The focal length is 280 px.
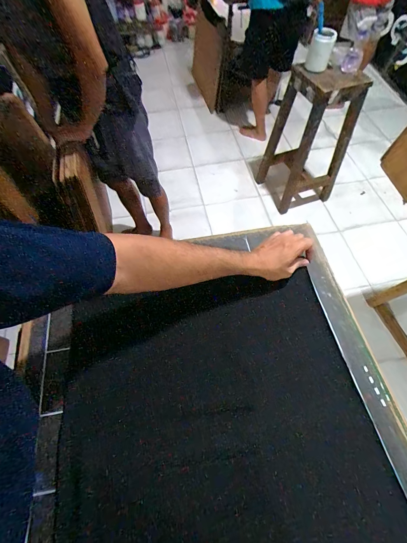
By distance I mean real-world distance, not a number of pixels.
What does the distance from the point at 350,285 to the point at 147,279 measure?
1534 mm

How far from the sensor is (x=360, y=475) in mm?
410

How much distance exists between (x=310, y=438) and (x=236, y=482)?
0.134 meters

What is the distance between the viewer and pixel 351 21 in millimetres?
2042

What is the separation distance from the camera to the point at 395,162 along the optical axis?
6.463 feet

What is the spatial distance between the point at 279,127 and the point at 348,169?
0.723 m

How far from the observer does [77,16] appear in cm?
59.2

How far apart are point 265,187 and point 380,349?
4.215 ft

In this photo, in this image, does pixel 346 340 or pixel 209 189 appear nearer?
pixel 346 340

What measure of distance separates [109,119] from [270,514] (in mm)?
1184

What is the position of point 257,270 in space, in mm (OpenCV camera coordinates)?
(93, -2, 485)

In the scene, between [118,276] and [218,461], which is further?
[218,461]

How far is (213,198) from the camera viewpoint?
197.4 centimetres

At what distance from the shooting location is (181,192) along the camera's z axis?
1.993 meters

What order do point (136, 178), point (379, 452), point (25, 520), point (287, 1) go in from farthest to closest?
point (287, 1) > point (136, 178) > point (379, 452) > point (25, 520)

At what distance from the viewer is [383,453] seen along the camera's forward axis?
407 millimetres

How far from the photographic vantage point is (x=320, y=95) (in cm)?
126.0

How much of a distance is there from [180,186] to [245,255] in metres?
1.649

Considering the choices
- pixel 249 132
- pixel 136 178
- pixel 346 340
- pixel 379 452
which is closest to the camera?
pixel 379 452

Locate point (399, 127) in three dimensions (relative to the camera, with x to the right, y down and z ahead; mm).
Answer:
(1482, -1087, 2112)

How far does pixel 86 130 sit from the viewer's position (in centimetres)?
105.7

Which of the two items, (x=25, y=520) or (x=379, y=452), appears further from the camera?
(x=379, y=452)

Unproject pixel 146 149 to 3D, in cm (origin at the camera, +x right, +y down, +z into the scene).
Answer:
(-23.5, -49.9, 114.3)
